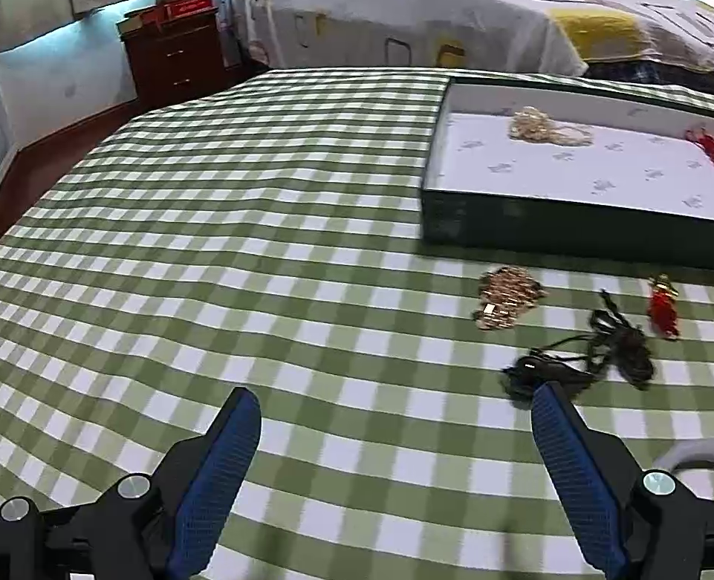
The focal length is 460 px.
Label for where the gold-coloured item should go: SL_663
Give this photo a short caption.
Trinkets and a shallow box on checked cloth
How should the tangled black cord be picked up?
Grip it gently around the thicker bundled part and lift slowly so it doesn't snag or tighten.
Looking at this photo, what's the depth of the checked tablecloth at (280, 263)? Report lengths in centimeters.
25.8 cm
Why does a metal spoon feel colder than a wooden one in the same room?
Metal conducts heat away from your hand faster than wood does.
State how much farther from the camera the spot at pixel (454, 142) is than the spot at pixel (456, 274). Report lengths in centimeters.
10.9 cm
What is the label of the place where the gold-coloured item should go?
SL_663
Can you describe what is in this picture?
A two-fingered gripper is over a green and white checked cloth holding a dark-sided box with a white inside, a gold-coloured chain-like item, a black cord and a small red and gold trinket, with a brown drawer cabinet in the background.
